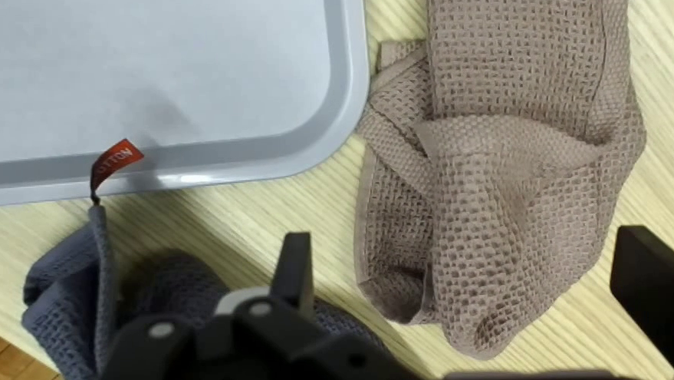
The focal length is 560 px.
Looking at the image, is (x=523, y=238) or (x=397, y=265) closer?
(x=523, y=238)

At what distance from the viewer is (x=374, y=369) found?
0.284ft

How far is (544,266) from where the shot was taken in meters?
0.295

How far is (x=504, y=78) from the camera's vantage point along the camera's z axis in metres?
0.257

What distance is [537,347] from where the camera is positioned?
0.363m

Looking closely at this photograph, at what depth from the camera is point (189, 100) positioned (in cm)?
30.3

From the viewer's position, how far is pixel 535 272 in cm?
28.8

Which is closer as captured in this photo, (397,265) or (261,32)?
(261,32)

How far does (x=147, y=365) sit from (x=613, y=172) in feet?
0.852

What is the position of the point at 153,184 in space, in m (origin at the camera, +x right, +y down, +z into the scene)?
(-0.098, -0.003, 0.304)

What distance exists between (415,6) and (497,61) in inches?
2.31

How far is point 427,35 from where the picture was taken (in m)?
0.270

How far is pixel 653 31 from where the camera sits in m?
0.294

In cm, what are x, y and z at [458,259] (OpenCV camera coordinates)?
(5.5, 3.1, 25.1)

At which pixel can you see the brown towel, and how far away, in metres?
[522, 71], 0.257 metres

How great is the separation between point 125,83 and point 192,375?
0.754 feet

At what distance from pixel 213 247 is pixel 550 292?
194mm

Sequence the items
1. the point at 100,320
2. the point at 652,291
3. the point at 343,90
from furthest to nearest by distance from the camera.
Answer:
the point at 343,90
the point at 100,320
the point at 652,291
